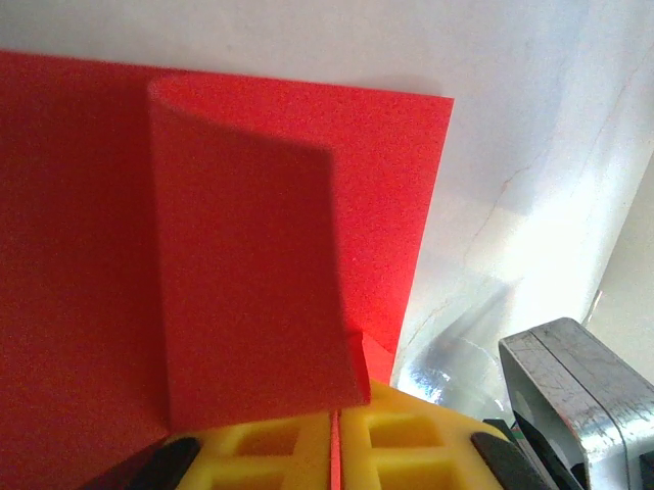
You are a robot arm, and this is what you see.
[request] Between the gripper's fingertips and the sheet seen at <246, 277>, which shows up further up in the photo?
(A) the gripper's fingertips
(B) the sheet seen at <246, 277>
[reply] (B)
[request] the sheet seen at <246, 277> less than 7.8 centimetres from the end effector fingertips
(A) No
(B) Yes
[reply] (B)
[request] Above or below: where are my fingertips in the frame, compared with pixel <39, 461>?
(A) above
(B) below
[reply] (A)
